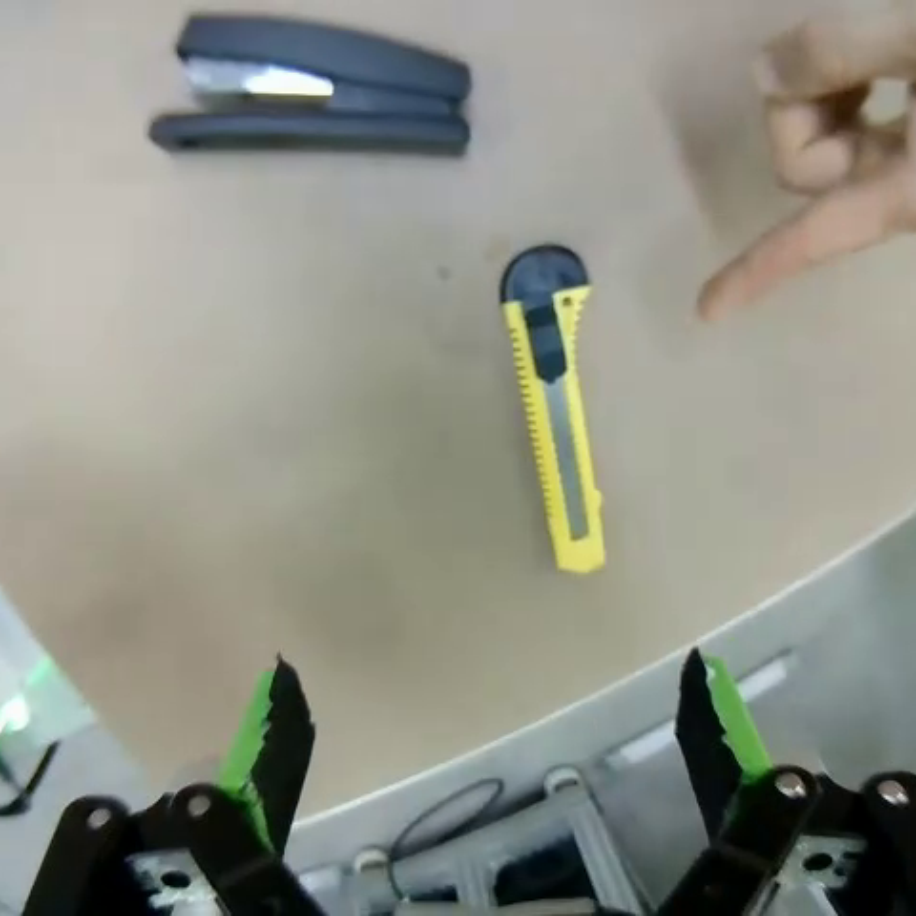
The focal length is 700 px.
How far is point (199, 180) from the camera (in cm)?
24.8
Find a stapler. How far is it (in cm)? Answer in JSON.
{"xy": [317, 111], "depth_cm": 22.1}
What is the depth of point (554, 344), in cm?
27.9
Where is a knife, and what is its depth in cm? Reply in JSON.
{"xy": [556, 430], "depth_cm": 29.5}
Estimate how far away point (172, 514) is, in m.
0.285
